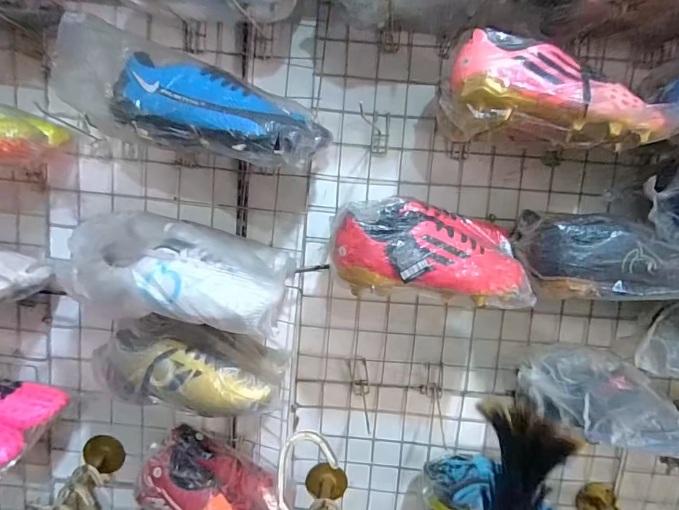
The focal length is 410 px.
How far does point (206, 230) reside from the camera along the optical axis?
23.38 inches

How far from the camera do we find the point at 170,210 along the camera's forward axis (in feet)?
2.28

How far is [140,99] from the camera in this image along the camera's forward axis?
48.4 cm

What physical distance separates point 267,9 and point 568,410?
2.264ft

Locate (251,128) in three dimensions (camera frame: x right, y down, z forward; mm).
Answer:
(-100, -144, 470)

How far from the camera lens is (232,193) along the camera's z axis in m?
0.68

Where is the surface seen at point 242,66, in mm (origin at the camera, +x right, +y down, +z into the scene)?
(-153, -295, 647)

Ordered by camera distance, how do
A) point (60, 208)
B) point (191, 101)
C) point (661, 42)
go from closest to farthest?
1. point (191, 101)
2. point (661, 42)
3. point (60, 208)

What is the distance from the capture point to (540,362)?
621 mm

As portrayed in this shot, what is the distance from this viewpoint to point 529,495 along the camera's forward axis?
15.51 inches

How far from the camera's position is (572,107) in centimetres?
46.9

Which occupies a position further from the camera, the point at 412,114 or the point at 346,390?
the point at 346,390

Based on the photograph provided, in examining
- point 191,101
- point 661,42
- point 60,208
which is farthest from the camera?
point 60,208

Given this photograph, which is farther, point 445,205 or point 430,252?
point 445,205

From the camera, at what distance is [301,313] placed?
714 millimetres

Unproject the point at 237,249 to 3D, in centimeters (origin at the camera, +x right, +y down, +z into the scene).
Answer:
(-14.2, -0.8, 57.5)

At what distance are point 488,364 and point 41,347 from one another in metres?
0.79

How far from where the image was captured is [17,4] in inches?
20.71

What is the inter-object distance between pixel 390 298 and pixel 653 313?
381mm

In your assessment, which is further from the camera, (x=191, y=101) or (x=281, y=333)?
(x=281, y=333)

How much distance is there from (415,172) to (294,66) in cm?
25.4

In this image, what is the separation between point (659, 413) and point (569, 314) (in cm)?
19.0

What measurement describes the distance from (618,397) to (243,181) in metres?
0.63
